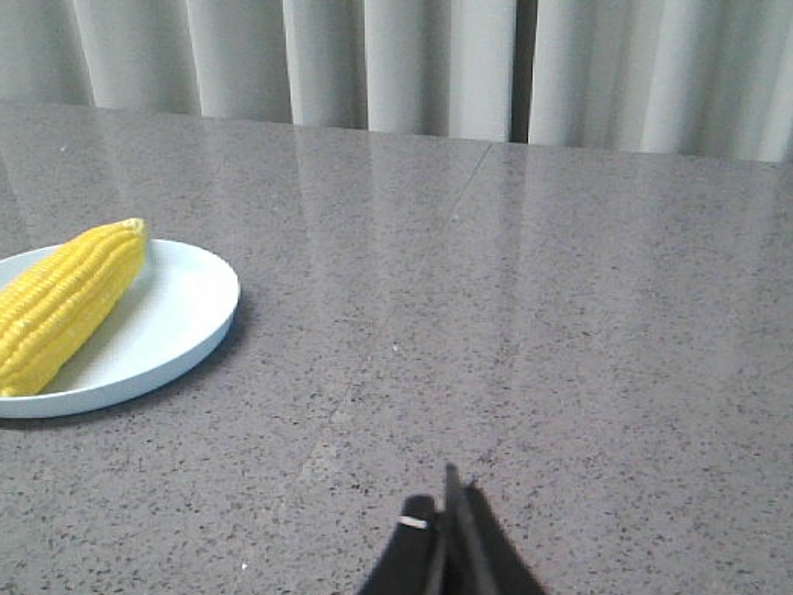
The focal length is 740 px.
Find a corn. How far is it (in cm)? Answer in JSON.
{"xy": [12, 347], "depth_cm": 37.7}
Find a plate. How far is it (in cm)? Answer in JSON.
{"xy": [171, 317], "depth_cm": 46.8}
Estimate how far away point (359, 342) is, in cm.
44.8
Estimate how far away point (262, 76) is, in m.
0.824
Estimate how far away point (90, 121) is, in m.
0.821
